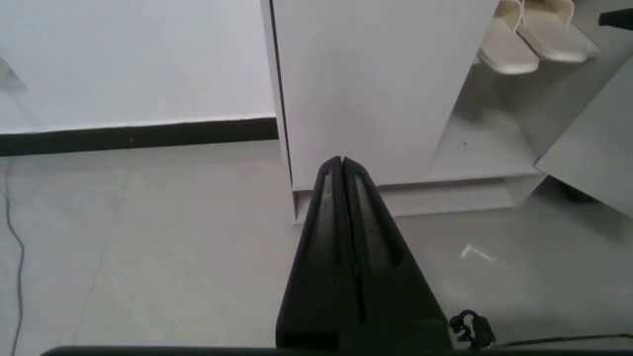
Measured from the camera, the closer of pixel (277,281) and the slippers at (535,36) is the slippers at (535,36).
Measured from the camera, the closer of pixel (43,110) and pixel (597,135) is pixel (597,135).
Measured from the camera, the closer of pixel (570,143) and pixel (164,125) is pixel (570,143).
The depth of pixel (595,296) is 66.1 cm.
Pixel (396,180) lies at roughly 63.0 cm from the camera.
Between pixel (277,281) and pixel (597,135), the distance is 64.5 cm.
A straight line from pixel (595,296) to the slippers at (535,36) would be 55.1 cm long.
